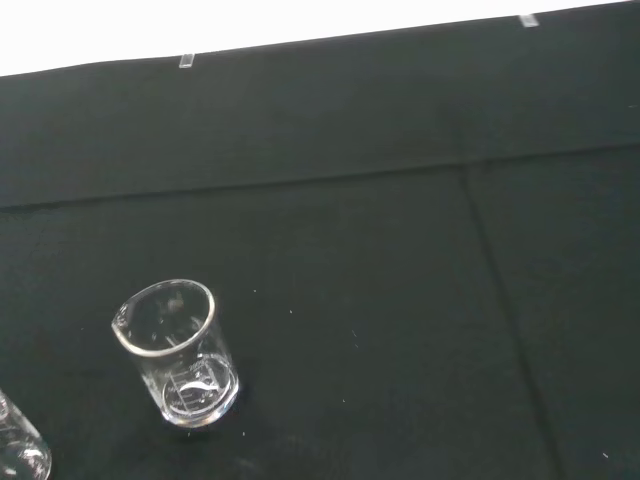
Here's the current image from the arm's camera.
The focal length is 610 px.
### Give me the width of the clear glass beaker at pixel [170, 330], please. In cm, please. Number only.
6.0

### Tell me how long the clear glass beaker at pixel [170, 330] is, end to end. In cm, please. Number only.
11.1

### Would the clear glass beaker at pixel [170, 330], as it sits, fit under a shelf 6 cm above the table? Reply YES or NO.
NO

